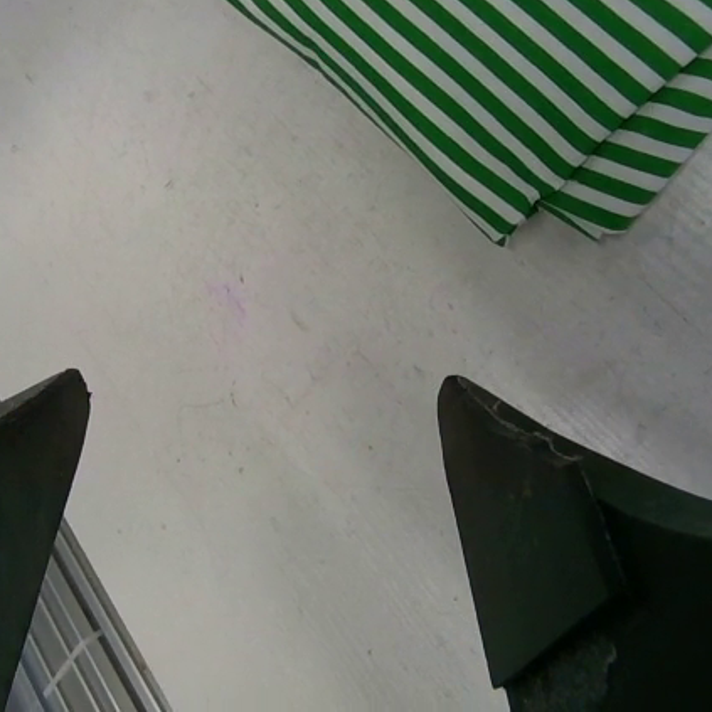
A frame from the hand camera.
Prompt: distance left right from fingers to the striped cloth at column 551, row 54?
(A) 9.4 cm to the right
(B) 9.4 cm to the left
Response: (A)

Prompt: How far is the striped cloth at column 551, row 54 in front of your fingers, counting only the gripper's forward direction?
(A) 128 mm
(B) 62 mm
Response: (A)

